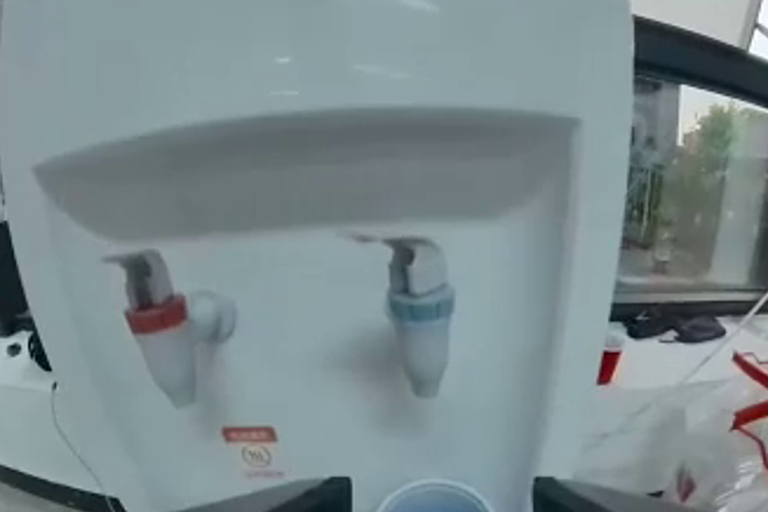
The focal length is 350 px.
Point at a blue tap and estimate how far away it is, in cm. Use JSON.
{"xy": [419, 311], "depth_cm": 12.3}
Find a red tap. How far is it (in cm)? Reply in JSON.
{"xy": [158, 320], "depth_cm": 11.2}
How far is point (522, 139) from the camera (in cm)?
13.5
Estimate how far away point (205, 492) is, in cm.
19.7
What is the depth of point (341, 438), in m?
0.19
